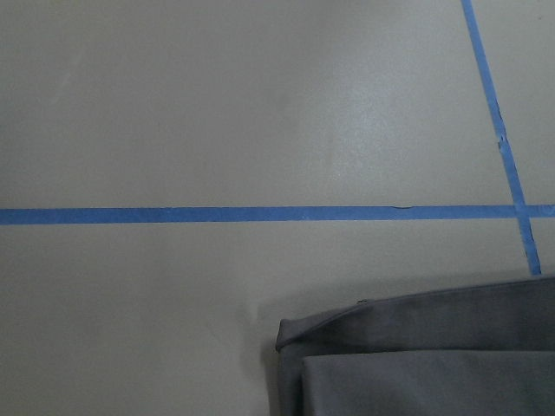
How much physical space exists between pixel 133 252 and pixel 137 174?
53 millimetres

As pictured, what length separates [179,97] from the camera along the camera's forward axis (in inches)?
11.36

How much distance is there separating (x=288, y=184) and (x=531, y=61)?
0.252 metres

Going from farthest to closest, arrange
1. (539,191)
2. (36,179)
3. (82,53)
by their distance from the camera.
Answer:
(539,191) > (82,53) > (36,179)

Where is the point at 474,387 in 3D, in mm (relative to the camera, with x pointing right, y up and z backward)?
(122, -110, -248)

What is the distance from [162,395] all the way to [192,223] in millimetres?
103

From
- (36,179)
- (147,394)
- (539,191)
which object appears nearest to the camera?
(147,394)

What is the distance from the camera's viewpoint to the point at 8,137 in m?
0.261

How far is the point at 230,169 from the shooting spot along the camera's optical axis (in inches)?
10.94

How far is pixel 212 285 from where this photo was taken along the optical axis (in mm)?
252

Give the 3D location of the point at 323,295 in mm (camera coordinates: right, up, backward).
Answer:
(30, -55, -261)

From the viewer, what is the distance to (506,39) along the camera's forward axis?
35.5 centimetres

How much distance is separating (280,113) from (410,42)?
0.135 m

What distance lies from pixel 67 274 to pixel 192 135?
0.119 m

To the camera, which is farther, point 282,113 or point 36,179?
point 282,113

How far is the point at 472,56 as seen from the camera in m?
0.342

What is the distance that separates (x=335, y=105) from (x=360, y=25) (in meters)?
0.082

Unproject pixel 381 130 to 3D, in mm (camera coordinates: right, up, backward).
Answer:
(78, 61, -306)

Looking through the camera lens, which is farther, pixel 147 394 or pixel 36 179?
pixel 36 179

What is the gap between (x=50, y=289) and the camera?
237mm

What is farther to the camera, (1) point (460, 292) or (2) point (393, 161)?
(2) point (393, 161)

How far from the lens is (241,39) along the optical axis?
0.312 meters

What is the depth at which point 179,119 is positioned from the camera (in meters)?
0.283
